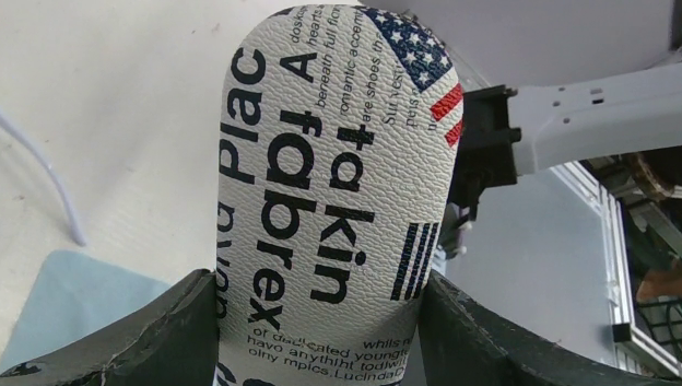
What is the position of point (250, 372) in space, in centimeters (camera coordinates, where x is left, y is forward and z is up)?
(2.7, 13.6, -5.3)

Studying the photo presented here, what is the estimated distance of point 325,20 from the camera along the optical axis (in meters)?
0.11

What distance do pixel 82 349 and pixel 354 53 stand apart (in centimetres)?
8.1

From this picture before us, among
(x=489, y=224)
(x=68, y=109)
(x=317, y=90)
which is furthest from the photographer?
(x=489, y=224)

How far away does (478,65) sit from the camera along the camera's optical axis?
2.344 ft

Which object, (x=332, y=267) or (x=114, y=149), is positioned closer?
(x=332, y=267)

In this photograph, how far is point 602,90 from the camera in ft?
1.31

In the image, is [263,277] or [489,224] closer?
[263,277]

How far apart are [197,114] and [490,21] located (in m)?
0.44

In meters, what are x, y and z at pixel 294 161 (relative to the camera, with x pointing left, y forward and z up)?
(0.011, 0.113, 0.007)

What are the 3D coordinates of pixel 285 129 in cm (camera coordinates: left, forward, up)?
(1.3, 11.1, 1.4)

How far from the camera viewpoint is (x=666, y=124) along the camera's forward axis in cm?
37.5

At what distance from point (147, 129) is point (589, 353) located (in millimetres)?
724

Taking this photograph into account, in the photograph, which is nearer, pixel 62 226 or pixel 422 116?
pixel 422 116

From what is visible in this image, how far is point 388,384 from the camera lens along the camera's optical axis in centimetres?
13.6

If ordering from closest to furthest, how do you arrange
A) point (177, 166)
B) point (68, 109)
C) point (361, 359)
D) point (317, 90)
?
point (317, 90) → point (361, 359) → point (68, 109) → point (177, 166)

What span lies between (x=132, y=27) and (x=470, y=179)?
311 millimetres

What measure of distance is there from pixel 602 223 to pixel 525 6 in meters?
0.54

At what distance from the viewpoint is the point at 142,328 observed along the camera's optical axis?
9.2 centimetres

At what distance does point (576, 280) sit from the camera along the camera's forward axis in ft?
2.62

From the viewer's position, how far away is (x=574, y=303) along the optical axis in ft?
2.51

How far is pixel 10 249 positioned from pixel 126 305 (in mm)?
75

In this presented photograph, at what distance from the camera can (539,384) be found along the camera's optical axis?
63mm
